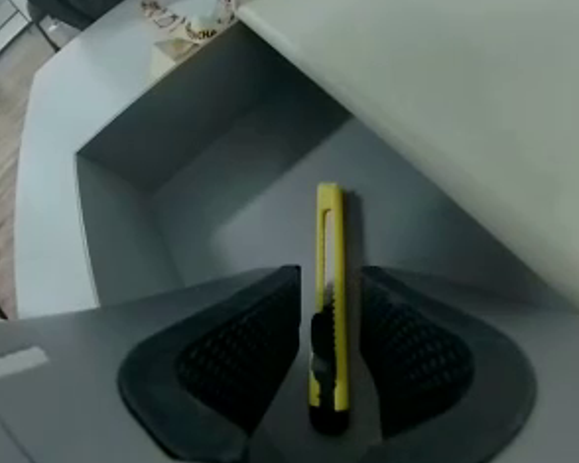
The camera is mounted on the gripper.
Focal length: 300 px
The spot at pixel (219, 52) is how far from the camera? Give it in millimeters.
about 124 millimeters

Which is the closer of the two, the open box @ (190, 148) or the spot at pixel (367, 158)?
the spot at pixel (367, 158)

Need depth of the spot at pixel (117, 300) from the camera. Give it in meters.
about 0.108 meters

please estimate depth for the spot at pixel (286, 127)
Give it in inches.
about 6.2 inches

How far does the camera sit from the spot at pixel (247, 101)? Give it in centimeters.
about 15.8 centimeters

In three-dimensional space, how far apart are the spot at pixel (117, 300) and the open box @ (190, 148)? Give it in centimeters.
about 9.2 centimeters

